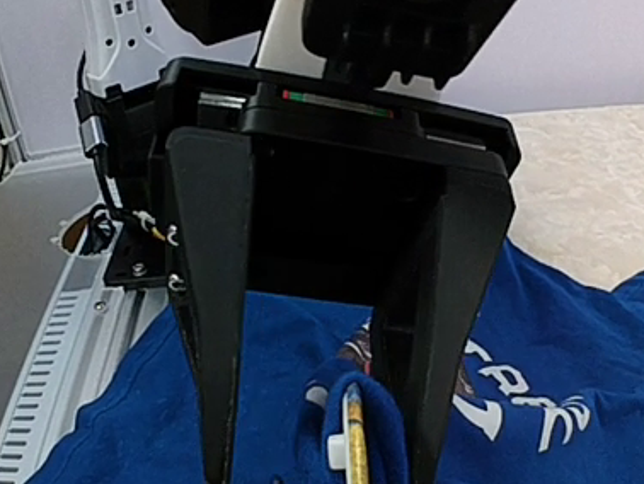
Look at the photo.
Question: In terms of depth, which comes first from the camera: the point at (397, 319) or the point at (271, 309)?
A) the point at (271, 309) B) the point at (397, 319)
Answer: B)

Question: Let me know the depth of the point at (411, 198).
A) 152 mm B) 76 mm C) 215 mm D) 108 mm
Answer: A)

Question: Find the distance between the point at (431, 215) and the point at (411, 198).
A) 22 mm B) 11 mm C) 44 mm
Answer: B)

